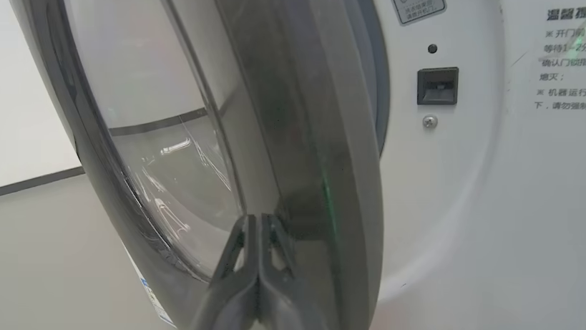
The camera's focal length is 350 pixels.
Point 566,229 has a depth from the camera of 0.19 m.
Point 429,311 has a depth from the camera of 0.26 m.
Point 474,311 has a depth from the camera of 0.24 m.
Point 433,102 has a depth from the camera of 0.21 m.
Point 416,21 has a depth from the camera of 0.20 m.
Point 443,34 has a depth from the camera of 0.19 m.
